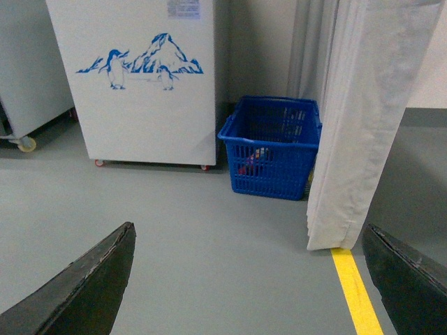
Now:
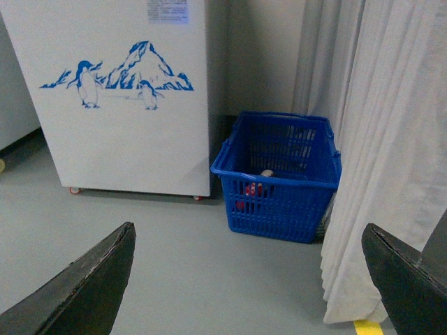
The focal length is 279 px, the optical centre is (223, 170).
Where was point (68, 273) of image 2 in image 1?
on the gripper
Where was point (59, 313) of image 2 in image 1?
on the gripper
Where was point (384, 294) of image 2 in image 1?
on the gripper
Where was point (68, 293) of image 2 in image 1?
on the gripper
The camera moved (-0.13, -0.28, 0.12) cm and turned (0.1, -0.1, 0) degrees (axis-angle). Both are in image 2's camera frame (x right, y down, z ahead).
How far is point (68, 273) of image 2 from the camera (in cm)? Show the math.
Same point in image 1: it moves with the camera, so can't triangulate
Estimated depth ~ 7.3 cm
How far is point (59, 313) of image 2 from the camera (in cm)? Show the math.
Same point in image 1: it moves with the camera, so can't triangulate
Estimated depth ~ 6.2 cm
